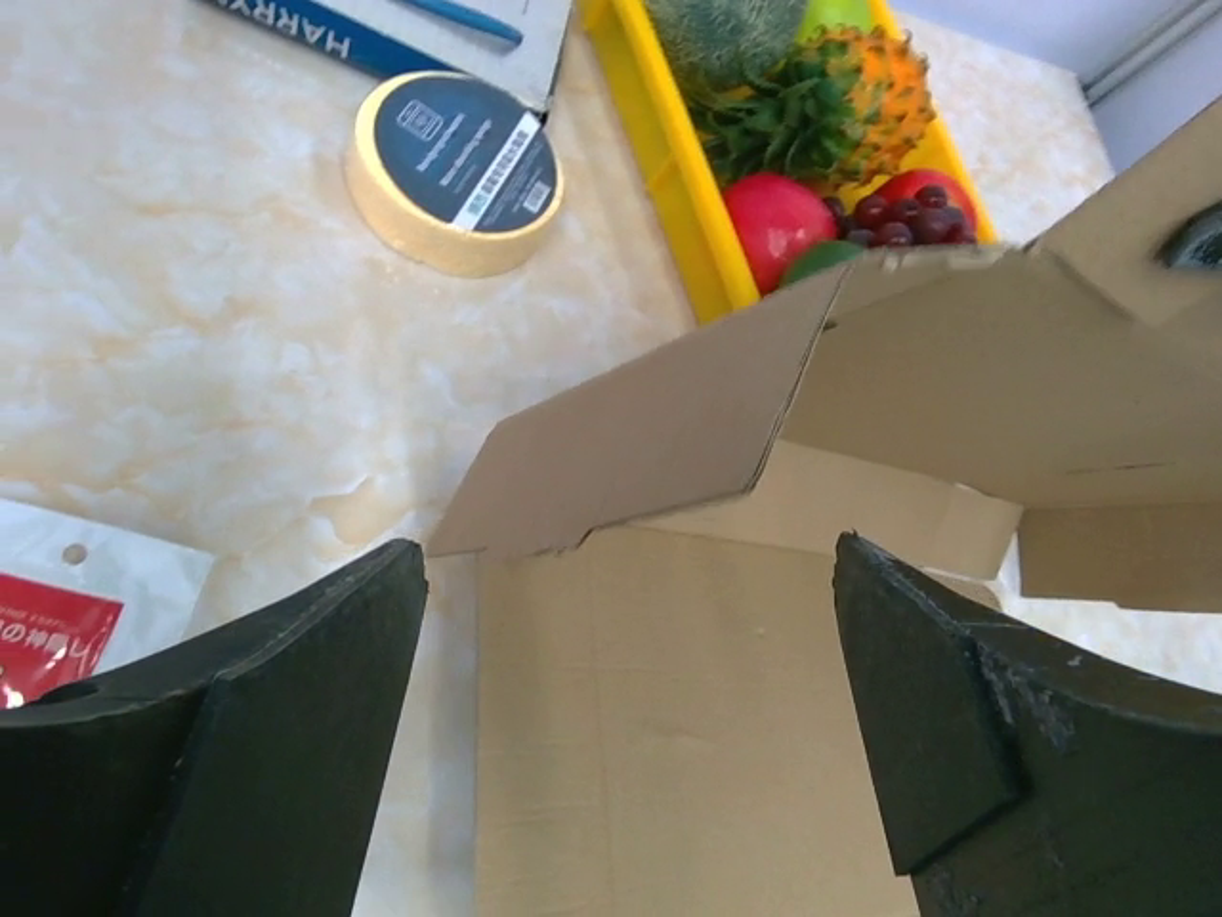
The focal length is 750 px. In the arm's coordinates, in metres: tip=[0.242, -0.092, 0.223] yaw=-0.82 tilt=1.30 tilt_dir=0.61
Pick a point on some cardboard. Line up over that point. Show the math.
Cardboard: pixel (673, 765)
Where the gripper would land: (421, 670)
Offset right in the image ≈ 0.113 m
Offset up in the image ≈ -0.039 m
Image right, in the arm's axes = (cos(yaw), sin(yaw)) = (cos(-0.82), sin(-0.82)) = (0.682, -0.731)
Image up, in the arm's axes = (-sin(yaw), cos(yaw)) = (0.731, 0.682)
Move = offset right · image right + offset up · image up = 0.113 · (0.682, -0.731) + (-0.039) · (0.731, 0.682) = (0.049, -0.109) m
Target = tip + move = (0.242, -0.092) + (0.049, -0.109) = (0.291, -0.201) m
Distance to move = √(0.049² + (-0.109)²) = 0.120 m
Lined up already (within 0.02 m)? 0.120 ≥ 0.02, so no
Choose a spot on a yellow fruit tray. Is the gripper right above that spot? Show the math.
Yellow fruit tray: pixel (676, 172)
Where the gripper would land: (421, 670)
Offset right in the image ≈ 0.109 m
Offset up in the image ≈ 0.283 m
Image right, in the arm's axes = (cos(yaw), sin(yaw)) = (cos(-0.82), sin(-0.82)) = (0.682, -0.731)
Image up, in the arm's axes = (-sin(yaw), cos(yaw)) = (0.731, 0.682)
Move = offset right · image right + offset up · image up = 0.109 · (0.682, -0.731) + 0.283 · (0.731, 0.682) = (0.281, 0.113) m
Target = tip + move = (0.242, -0.092) + (0.281, 0.113) = (0.523, 0.021) m
Distance to move = √(0.281² + 0.113²) = 0.303 m
Lined up (within 0.02 m)? 0.303 ≥ 0.02, so no
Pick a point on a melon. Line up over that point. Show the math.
Melon: pixel (718, 42)
Where the gripper would land: (421, 670)
Offset right in the image ≈ 0.122 m
Offset up in the image ≈ 0.361 m
Image right, in the arm's axes = (cos(yaw), sin(yaw)) = (cos(-0.82), sin(-0.82)) = (0.682, -0.731)
Image up, in the arm's axes = (-sin(yaw), cos(yaw)) = (0.731, 0.682)
Move = offset right · image right + offset up · image up = 0.122 · (0.682, -0.731) + 0.361 · (0.731, 0.682) = (0.347, 0.157) m
Target = tip + move = (0.242, -0.092) + (0.347, 0.157) = (0.589, 0.065) m
Distance to move = √(0.347² + 0.157²) = 0.381 m
Lined up already (within 0.02 m)? 0.381 ≥ 0.02, so no
